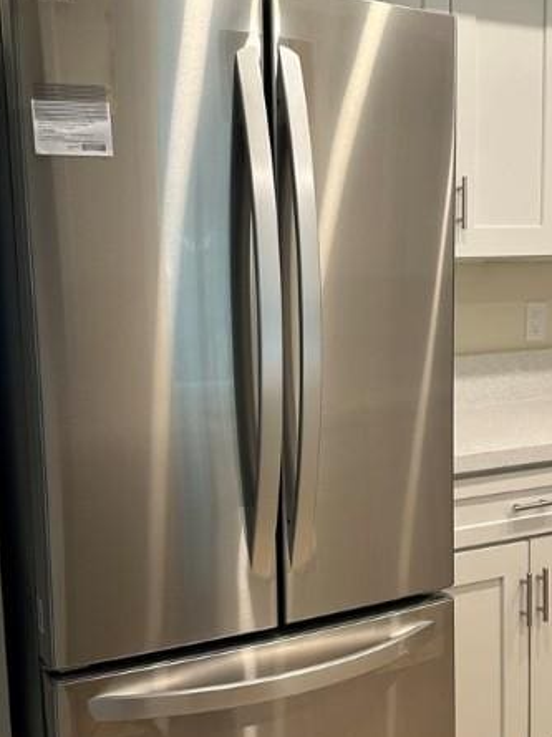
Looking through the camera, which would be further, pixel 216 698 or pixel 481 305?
pixel 481 305

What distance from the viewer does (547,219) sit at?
2.71 m

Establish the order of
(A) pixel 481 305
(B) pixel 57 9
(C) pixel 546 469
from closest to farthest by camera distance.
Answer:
(B) pixel 57 9 < (C) pixel 546 469 < (A) pixel 481 305

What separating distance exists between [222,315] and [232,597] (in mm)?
473

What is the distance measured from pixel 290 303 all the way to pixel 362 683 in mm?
714

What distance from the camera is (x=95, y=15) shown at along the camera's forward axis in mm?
1454

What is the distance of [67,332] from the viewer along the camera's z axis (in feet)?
4.81

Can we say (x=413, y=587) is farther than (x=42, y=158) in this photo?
Yes

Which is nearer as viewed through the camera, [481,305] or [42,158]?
[42,158]

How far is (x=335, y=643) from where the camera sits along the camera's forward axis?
1711 mm

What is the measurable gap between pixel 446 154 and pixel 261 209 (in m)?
0.43

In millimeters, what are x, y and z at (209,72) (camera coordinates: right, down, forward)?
(-103, -462, 1530)

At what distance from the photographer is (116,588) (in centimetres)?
152

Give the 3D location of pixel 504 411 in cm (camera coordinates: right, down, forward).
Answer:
(68, 13, 286)

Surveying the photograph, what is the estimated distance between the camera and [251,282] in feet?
5.15

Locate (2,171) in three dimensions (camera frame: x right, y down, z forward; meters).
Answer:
(-0.44, -0.31, 1.57)

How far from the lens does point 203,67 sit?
152 cm

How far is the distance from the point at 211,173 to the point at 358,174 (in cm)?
28

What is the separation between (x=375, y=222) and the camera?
66.9 inches

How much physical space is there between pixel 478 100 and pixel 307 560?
4.74 feet

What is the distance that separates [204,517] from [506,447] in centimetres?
93

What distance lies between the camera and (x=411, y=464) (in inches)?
69.6

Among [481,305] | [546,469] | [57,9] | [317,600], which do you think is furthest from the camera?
[481,305]
